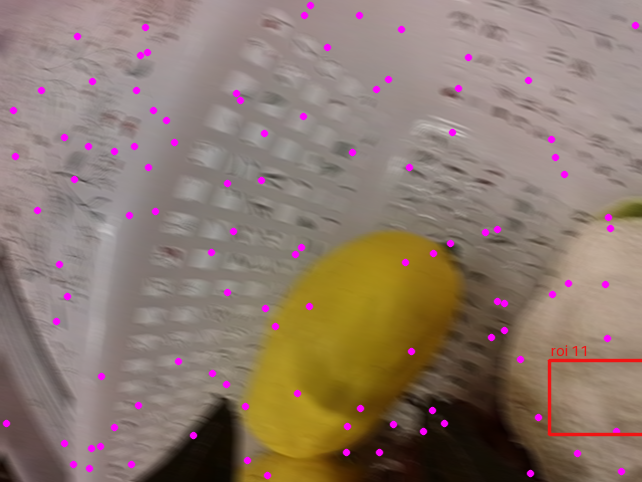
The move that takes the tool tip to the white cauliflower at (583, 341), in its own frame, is 71 mm right, 31 mm up and 9 mm back.
